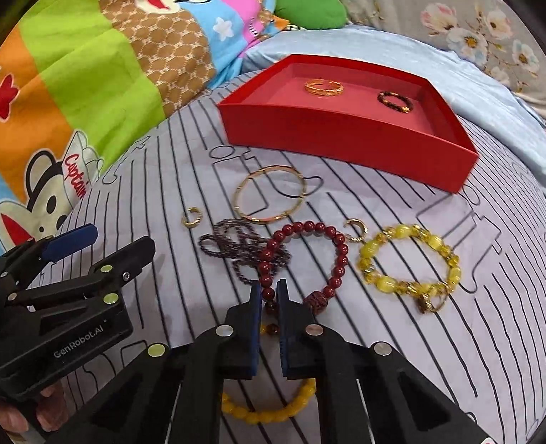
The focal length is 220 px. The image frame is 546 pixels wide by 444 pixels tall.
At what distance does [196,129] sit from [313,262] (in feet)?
0.728

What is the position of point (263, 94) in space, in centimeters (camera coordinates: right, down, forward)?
(-1.2, -16.9, 25.9)

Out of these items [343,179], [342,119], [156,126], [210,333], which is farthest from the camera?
[156,126]

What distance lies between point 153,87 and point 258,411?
41.0 centimetres

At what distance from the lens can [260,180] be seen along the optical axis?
187 mm

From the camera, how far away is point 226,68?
1.273 feet

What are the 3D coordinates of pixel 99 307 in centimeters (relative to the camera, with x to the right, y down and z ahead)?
(-6.9, 3.3, 6.2)

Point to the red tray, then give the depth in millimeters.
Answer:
(339, 137), 168 millimeters

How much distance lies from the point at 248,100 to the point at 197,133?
7.5 cm

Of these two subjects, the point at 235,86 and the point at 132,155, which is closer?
the point at 132,155

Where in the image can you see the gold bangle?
(269, 194)

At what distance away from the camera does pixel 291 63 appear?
1.027 ft

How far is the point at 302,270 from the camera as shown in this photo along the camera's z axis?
13.7 centimetres

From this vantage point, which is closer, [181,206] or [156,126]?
[181,206]

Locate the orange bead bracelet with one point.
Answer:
(269, 409)

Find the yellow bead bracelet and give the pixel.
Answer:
(410,265)

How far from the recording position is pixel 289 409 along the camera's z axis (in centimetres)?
8.7

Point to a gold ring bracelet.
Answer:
[323,87]

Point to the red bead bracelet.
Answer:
(303, 261)

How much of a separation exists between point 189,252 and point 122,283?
0.204 feet

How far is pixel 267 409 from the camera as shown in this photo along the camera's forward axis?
89 mm

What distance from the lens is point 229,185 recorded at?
0.613 ft

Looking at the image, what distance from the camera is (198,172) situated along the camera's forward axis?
20.2 centimetres
